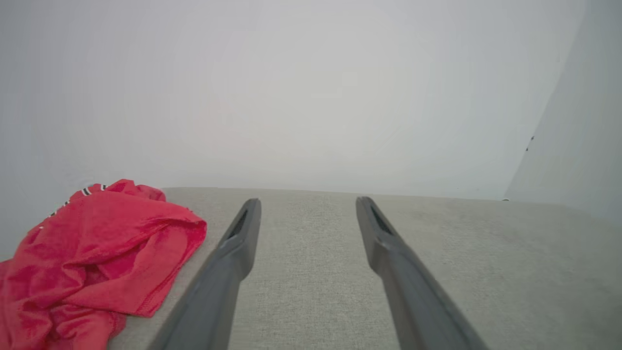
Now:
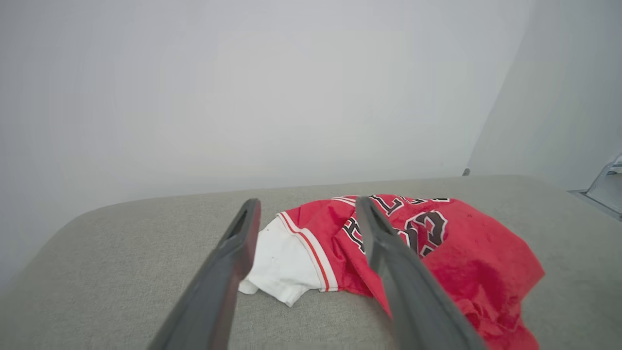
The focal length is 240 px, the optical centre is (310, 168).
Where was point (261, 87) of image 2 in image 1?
[299, 99]
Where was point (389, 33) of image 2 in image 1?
[423, 56]
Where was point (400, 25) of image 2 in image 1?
[434, 49]
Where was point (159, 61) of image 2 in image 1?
[216, 71]
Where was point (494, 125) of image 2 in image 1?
[536, 155]
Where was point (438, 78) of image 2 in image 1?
[473, 101]
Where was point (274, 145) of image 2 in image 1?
[306, 154]
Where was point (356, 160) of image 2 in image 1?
[385, 177]
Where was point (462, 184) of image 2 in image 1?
[495, 205]
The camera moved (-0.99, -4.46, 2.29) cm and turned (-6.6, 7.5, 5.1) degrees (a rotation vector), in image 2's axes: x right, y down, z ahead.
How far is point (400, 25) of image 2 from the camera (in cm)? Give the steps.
Match in image 1: (434, 49)
Lens distortion: small
Corrected for the turn = (434, 49) rotated by (6.6, -7.5, -5.1) degrees = (391, 11)
Parallax in y = 11 - 25 = -14 px
Pixels from centre = 11 - 168 = -157 px
Depth = (focal length · move down - pixels from centre · move ahead) / parallax = (240 · (-4.46) - (-157) · 2.29) / (-14) = (-1070.4 - (-359.53)) / (-14) = -710.87 / (-14) = 50.8 cm
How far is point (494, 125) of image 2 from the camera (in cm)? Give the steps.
Match in image 1: (536, 155)
Lens distortion: too large to triangulate
Depth by eye ≈ 73.9 cm
